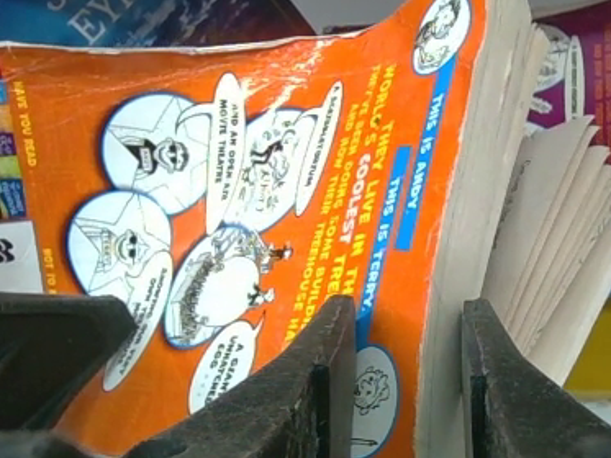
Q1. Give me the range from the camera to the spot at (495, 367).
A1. Approx. 3.9 inches

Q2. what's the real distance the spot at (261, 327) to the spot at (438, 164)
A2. Approx. 2.5 inches

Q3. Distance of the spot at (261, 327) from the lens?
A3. Approx. 7.1 inches

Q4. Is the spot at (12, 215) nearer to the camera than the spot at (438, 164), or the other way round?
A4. The spot at (438, 164)

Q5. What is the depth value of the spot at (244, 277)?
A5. Approx. 7.7 inches

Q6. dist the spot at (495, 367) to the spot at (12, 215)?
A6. Approx. 7.3 inches

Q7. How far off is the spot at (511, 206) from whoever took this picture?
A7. Approx. 6.3 inches

